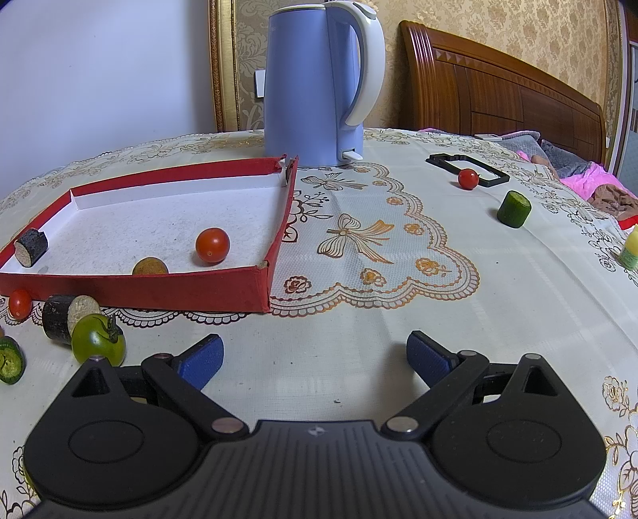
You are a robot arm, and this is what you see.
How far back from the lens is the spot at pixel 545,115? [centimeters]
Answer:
100.6 centimeters
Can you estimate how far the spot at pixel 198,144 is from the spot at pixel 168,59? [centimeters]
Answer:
51.2 centimeters
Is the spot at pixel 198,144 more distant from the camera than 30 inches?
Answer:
No
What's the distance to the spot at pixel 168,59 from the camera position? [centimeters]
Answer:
70.6 centimeters
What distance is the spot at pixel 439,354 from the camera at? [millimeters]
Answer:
102 millimeters
